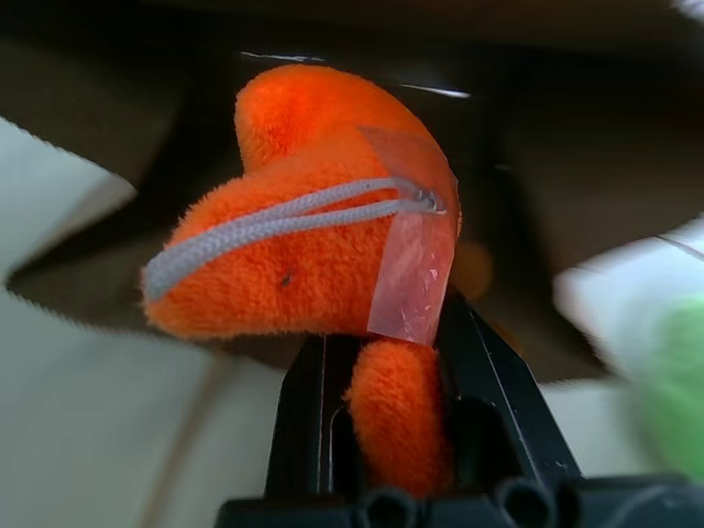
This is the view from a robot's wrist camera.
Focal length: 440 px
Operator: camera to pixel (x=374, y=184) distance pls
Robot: 6.9 centimetres.
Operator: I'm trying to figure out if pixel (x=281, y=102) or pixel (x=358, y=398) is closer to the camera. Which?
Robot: Pixel (x=358, y=398).
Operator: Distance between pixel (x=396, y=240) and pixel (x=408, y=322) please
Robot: 1.3 centimetres.
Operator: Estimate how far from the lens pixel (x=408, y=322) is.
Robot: 6.6 centimetres.
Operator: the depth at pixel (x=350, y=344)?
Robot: 6.7 centimetres.
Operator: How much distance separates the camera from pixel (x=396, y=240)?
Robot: 6.7 centimetres.
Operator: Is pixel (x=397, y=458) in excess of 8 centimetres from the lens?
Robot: No.
